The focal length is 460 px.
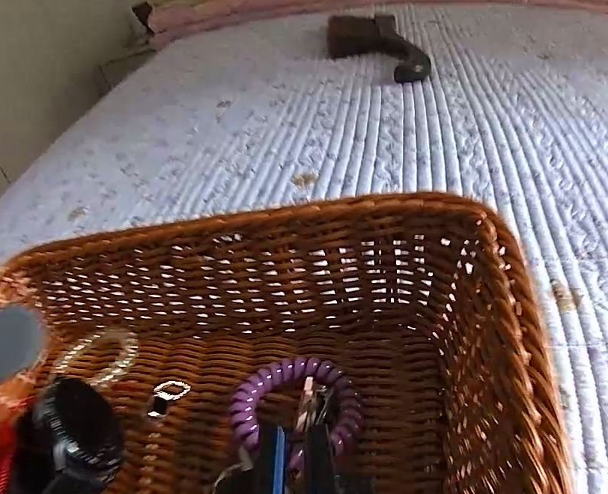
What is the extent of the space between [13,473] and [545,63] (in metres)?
0.64

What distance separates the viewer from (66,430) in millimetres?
152

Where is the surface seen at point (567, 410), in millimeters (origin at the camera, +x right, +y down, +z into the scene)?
(119, 69, 173)

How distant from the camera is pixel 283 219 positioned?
20.7cm

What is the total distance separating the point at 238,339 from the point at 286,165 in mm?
190

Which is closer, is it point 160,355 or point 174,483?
point 174,483

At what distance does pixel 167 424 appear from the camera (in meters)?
0.19

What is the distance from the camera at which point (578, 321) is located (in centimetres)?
20.7

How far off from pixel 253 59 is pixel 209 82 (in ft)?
0.30

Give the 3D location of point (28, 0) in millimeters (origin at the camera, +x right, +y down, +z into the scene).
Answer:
(-899, -878, 1188)

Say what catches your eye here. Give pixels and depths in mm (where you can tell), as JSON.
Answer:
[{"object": "dark brown brush", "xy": [374, 43], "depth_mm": 590}, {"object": "purple coil bracelet", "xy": [272, 389]}, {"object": "small gold ring", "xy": [168, 393]}, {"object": "black watch", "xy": [64, 458], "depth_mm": 145}, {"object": "clear bead bracelet", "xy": [96, 355]}, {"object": "brown wicker basket", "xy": [505, 345], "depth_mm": 138}]

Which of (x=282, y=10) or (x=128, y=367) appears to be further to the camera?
(x=282, y=10)

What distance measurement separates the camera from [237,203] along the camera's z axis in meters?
0.35

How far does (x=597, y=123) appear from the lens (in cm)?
36.1

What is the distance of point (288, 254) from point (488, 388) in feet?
0.35

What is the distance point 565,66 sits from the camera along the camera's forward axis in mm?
479

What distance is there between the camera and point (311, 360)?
0.621 ft

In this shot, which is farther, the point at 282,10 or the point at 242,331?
the point at 282,10
